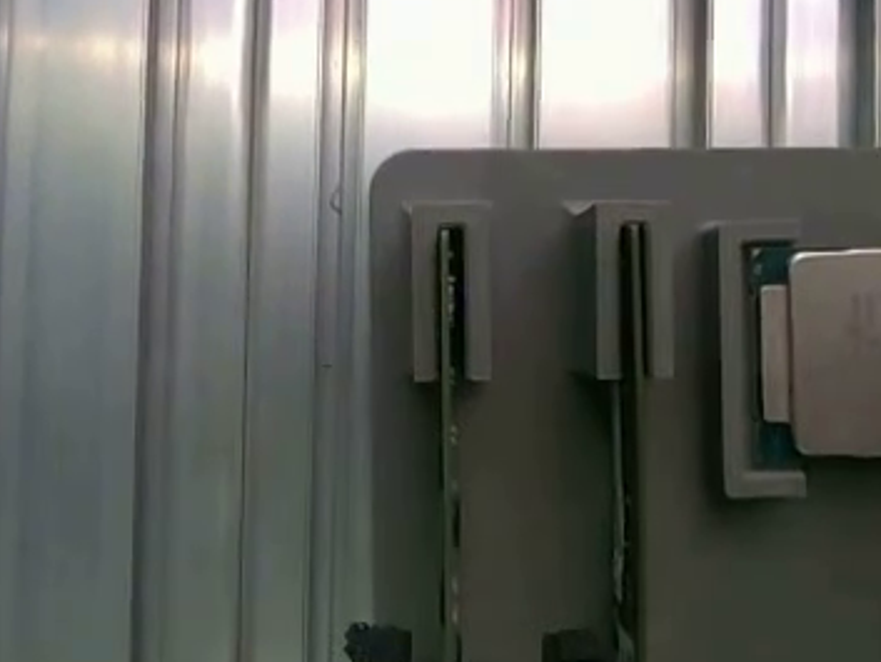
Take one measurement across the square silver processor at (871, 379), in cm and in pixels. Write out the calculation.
Actual size ≈ 4.2 cm
Edge pixels: (871, 251), (871, 455)
Size in pixels = 455 − 251 = 204 px
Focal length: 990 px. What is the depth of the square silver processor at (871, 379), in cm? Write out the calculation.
Depth = focal length × actual size / size in pixels = 990 × 4.2 / 204 = 20.4 cm
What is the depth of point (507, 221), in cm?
21.6
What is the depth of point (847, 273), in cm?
20.4
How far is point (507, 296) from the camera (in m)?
0.215
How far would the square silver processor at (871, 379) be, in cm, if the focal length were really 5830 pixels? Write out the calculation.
Depth = focal length × actual size / size in pixels = 5830 × 4.2 / 204 = 120.0 cm
